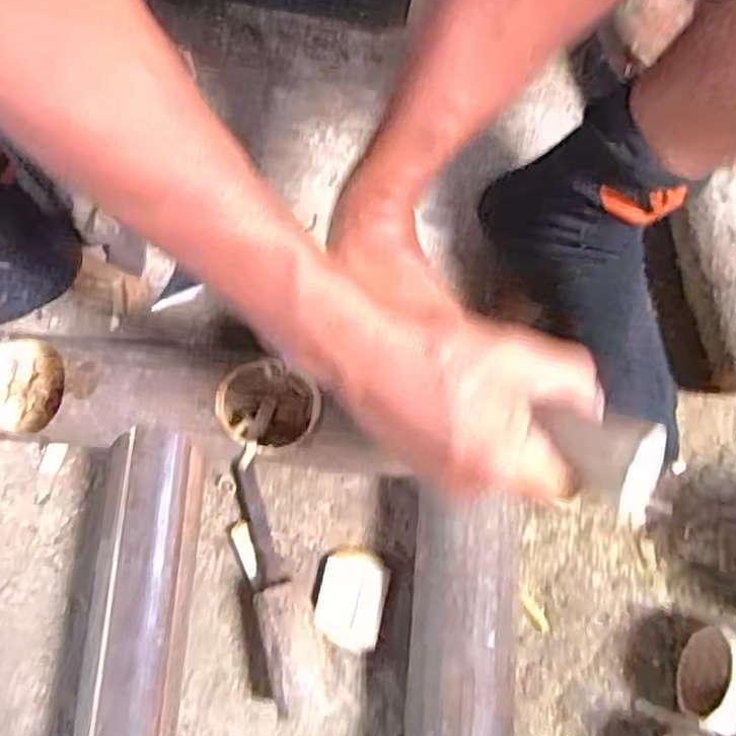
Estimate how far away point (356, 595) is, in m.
0.494
